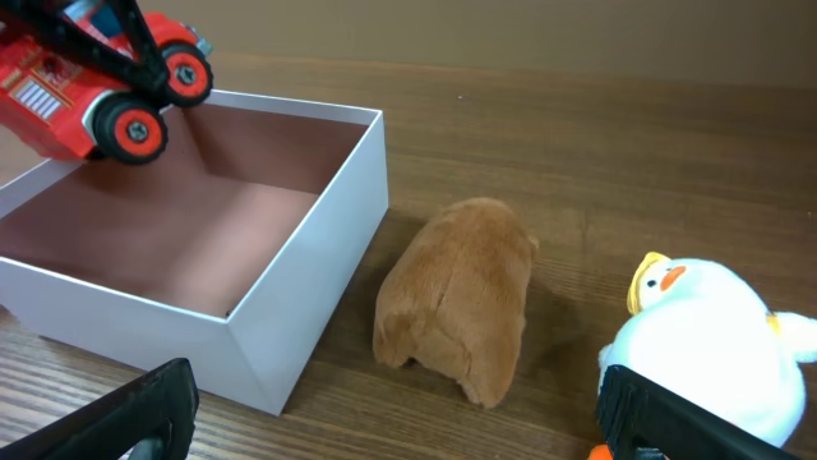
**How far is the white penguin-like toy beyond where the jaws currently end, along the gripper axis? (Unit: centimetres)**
6.3 cm

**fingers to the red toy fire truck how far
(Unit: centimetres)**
19.4 cm

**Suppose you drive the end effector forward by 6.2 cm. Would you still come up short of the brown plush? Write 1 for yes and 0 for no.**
1

